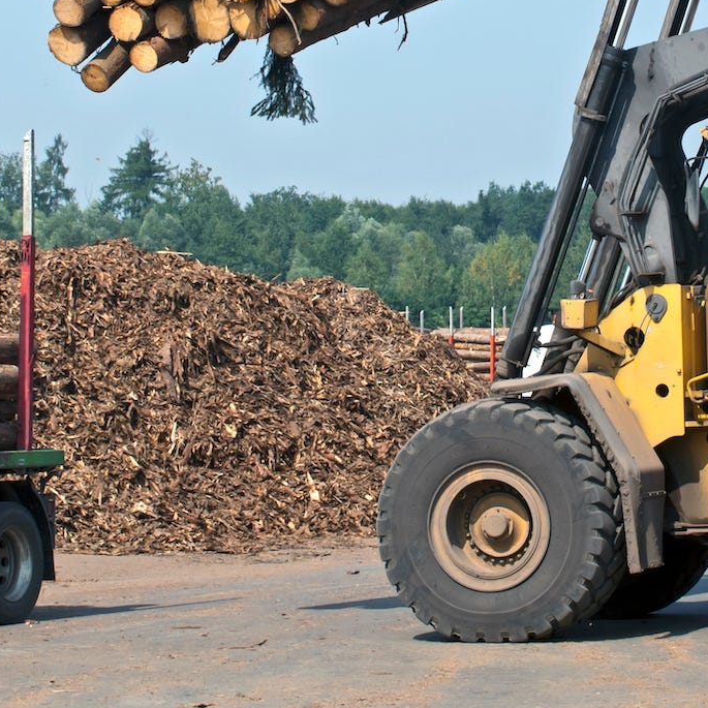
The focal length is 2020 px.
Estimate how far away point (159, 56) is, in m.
12.305
